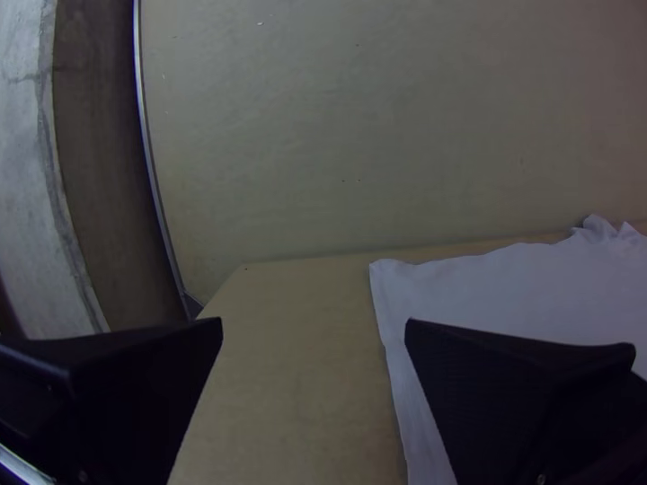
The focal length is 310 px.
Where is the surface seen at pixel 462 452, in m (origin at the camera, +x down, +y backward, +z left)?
(0.057, -0.064, -0.038)

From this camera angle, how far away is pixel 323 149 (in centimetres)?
54.3

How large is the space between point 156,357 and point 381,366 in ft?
0.776

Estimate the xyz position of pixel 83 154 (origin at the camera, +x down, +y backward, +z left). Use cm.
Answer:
(-16.4, -42.4, 43.6)

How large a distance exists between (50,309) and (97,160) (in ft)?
1.102

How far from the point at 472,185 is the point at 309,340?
0.426m

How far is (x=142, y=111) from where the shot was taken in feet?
1.726

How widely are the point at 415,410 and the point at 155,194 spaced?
0.612 m

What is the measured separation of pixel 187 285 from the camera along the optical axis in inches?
26.12

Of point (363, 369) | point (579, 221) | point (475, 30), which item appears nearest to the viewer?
point (363, 369)

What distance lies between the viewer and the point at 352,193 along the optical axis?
56.4 cm

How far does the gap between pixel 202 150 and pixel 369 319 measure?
44.8cm

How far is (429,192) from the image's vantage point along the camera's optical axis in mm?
550

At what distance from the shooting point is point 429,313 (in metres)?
0.329

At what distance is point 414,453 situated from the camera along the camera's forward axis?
0.171 meters

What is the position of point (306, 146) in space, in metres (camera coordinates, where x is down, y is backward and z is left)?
(-0.173, -0.543, 0.029)

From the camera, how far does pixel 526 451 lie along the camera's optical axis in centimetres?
4.3

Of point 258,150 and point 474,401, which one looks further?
point 258,150

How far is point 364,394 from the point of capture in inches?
9.18

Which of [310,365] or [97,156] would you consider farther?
[97,156]

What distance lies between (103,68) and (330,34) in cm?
45.9

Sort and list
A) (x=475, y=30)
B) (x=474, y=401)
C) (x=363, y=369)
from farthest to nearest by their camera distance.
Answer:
(x=475, y=30) → (x=363, y=369) → (x=474, y=401)

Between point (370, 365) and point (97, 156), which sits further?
point (97, 156)
